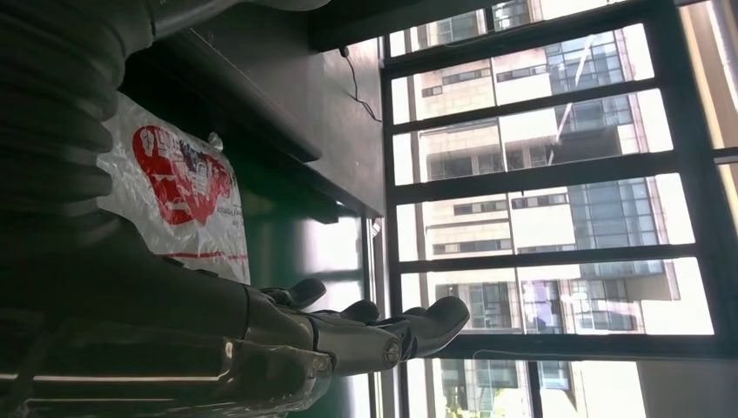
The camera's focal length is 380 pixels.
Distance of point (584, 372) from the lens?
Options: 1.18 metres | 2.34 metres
2.34 metres

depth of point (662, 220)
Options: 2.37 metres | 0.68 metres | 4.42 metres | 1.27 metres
2.37 metres

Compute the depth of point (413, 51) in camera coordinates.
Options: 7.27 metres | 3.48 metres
3.48 metres

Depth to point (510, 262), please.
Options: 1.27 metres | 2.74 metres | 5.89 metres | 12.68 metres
2.74 metres

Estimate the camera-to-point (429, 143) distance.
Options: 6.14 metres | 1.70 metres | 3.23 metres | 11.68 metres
3.23 metres

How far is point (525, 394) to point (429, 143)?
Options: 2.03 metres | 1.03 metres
2.03 metres

